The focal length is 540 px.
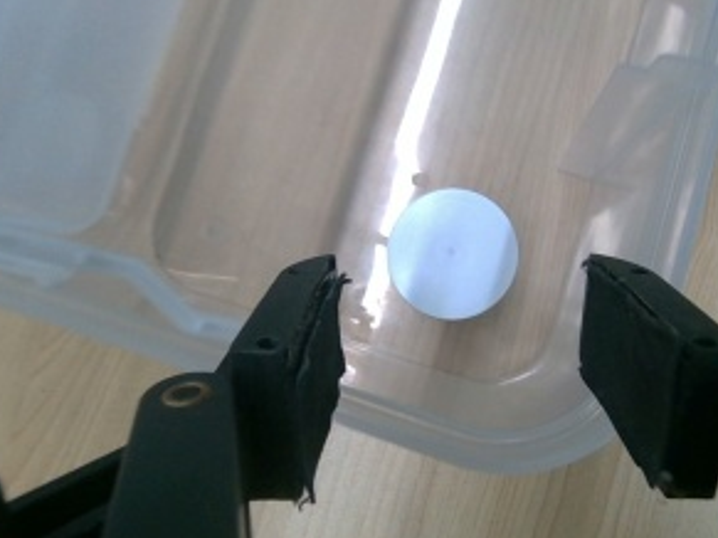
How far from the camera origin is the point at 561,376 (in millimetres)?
200

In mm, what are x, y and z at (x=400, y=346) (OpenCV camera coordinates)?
(17, 31, 212)

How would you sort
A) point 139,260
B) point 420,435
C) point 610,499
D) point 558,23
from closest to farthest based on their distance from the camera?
1. point 420,435
2. point 610,499
3. point 558,23
4. point 139,260

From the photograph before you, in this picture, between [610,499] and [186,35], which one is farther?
[186,35]

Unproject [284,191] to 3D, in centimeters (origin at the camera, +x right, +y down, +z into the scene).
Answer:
(-3.0, -3.2, 22.6)

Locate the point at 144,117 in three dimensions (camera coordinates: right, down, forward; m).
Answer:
(-0.092, -0.066, 0.241)

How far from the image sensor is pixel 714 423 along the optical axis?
6.8 cm

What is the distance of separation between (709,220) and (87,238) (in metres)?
0.255

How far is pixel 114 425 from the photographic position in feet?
0.752

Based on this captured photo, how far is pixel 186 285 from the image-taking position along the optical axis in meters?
0.230

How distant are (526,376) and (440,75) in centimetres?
12.7

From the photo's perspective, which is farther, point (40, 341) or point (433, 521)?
point (40, 341)

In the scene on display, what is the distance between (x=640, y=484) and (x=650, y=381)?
0.479 feet

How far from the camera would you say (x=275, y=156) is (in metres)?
0.228

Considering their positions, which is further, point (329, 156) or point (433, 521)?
point (329, 156)

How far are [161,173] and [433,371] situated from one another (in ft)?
0.465

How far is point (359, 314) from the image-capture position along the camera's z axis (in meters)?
0.216

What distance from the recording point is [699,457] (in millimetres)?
70

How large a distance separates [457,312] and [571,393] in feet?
0.255

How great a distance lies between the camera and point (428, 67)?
220 mm

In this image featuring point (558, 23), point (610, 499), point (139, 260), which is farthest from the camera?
point (139, 260)

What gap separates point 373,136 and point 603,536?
0.586 ft

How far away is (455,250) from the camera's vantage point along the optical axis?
0.154m
